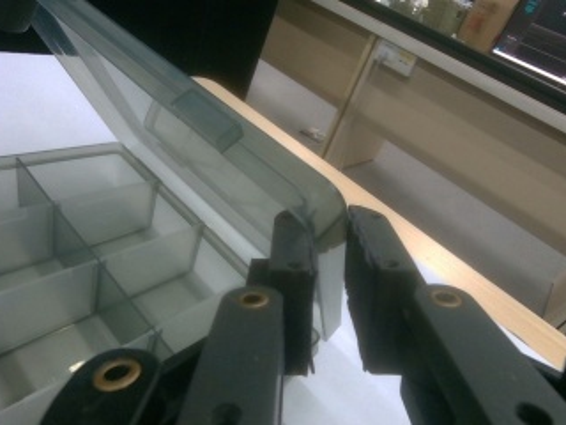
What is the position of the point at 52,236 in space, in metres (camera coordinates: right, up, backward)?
(-0.129, -0.013, -0.218)

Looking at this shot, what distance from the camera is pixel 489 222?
7.341 feet

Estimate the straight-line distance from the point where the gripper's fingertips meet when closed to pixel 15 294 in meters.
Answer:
0.138

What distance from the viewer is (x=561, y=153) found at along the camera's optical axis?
1.310 metres

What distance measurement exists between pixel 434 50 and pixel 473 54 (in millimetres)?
130

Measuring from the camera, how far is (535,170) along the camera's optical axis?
1.384 meters

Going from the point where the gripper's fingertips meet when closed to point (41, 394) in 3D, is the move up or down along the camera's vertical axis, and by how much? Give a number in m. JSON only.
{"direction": "down", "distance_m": 0.057}

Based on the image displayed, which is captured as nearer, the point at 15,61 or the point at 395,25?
the point at 15,61

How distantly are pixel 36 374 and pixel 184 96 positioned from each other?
5.89 inches

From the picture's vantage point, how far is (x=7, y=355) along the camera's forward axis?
0.588 ft

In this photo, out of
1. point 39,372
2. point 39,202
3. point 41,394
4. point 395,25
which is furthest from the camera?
point 395,25

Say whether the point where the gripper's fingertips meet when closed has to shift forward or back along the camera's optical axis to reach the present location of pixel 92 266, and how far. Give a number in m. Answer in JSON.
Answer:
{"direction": "forward", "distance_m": 0.073}

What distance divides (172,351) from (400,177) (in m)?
2.287

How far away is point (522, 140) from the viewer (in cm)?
137.9

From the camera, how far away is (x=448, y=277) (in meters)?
0.394

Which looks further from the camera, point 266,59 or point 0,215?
point 266,59

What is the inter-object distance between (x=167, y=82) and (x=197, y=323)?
4.63 inches

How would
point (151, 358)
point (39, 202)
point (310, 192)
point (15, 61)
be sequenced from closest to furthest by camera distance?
point (151, 358) → point (310, 192) → point (39, 202) → point (15, 61)

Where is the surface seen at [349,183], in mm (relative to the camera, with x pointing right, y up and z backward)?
(85, 37, -492)

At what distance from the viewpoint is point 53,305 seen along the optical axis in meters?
0.184

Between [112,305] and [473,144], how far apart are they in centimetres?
158.7

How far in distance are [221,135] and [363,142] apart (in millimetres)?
2089

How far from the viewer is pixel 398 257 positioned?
0.079 metres

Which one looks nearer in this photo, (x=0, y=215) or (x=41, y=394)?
(x=41, y=394)

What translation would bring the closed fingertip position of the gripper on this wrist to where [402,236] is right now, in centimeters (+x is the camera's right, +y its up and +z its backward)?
(12.2, -2.0, -31.7)

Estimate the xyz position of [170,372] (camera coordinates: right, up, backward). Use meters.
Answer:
(-0.017, -0.025, -0.060)

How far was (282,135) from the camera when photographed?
1.783ft
